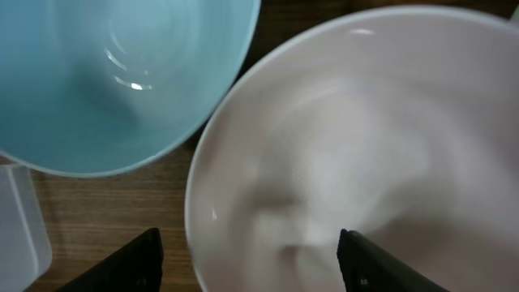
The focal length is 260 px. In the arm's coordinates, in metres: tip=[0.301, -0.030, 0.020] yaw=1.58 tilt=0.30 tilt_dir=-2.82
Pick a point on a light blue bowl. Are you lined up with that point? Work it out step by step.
Light blue bowl: pixel (119, 67)
Where the gripper would land: (263, 208)
Offset right in the image ≈ -0.069 m
Offset up in the image ≈ 0.067 m
Image right, in the arm's axes = (cos(yaw), sin(yaw)) = (cos(1.58), sin(1.58)) = (-0.009, 1.000)
Image up, in the arm's axes = (-sin(yaw), cos(yaw)) = (-1.000, -0.009)
Move = offset right · image right + offset up · image up = -0.069 · (-0.009, 1.000) + 0.067 · (-1.000, -0.009) = (-0.066, -0.070) m
Target = tip + move = (0.301, -0.030) + (-0.066, -0.070) = (0.235, -0.100) m
Length of the move = √((-0.066)² + (-0.070)²) = 0.096 m
Lined up (within 0.02 m)? 0.096 ≥ 0.02, so no
